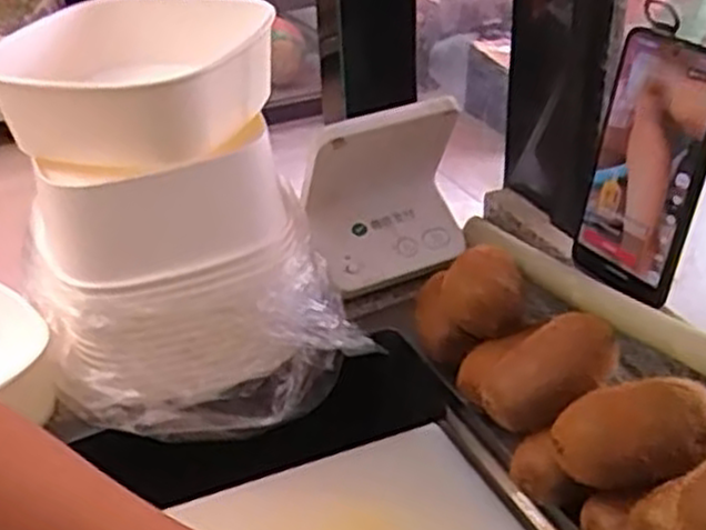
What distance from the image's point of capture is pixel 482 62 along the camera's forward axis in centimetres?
270.6

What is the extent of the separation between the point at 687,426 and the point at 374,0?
605mm

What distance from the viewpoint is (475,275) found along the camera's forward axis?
529mm

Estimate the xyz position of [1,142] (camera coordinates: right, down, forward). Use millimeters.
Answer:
(-996, -346, 2422)

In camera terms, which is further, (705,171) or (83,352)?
(83,352)

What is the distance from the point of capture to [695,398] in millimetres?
426

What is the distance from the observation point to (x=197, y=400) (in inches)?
21.71

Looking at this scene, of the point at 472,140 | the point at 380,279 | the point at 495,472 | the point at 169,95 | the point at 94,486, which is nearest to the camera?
the point at 94,486

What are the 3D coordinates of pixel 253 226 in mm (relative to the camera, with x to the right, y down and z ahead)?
(-62, -24, 530)

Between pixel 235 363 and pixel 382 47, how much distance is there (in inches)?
19.26

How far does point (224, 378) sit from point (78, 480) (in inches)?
8.61

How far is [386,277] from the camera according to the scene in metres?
0.631

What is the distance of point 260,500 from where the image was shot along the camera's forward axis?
0.532 meters

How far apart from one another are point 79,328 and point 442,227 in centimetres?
28.0

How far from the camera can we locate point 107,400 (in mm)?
545

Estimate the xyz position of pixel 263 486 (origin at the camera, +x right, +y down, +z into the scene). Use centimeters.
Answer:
(-5.7, 14.0, 54.1)

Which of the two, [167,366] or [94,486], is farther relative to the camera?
[167,366]

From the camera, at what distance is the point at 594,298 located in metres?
0.500

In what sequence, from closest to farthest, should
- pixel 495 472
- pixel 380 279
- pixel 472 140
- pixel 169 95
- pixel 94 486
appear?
1. pixel 94 486
2. pixel 169 95
3. pixel 495 472
4. pixel 380 279
5. pixel 472 140

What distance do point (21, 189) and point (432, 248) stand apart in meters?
1.988

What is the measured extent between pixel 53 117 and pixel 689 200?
371mm

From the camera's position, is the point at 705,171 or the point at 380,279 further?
the point at 380,279

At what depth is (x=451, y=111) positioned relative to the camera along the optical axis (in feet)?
1.972
